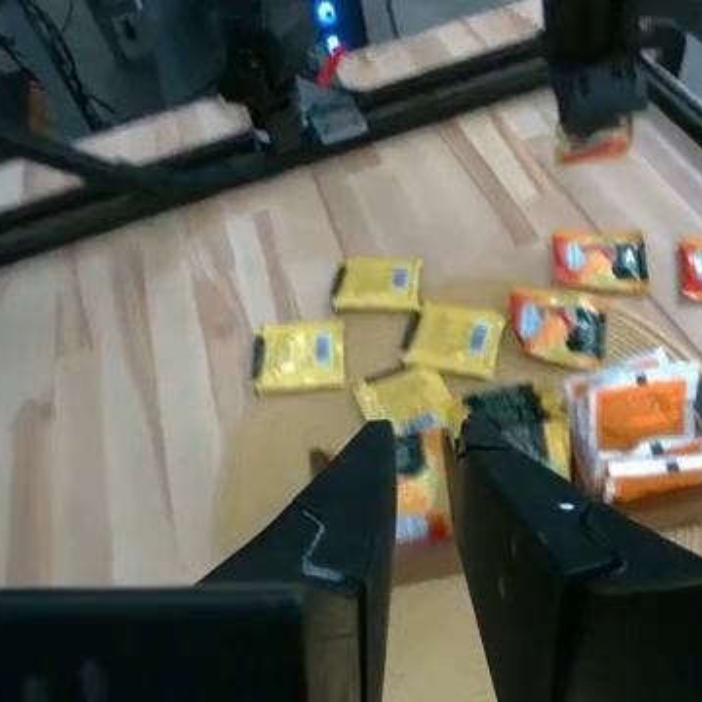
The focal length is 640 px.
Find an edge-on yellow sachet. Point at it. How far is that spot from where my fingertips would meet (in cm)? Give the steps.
Where the fingertips would meet: at (434, 454), depth ≈ 10.9 cm
Edge-on yellow sachet: at (301, 350), depth ≈ 51.6 cm
Ahead = object depth - fingertip depth = 51.6 - 10.9 = 40.7 cm
Right of the fingertips ≈ -6.8 cm
Down from the fingertips ≈ -1.5 cm
Straight-line distance = sqrt(ahead^2 + right^2 + down^2) = sqrt(40.7^2 + (-6.8)^2 + (-1.5)^2) = 41.3 cm
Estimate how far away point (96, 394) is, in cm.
53.1
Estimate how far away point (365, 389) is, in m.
0.488
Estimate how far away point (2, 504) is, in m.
0.482
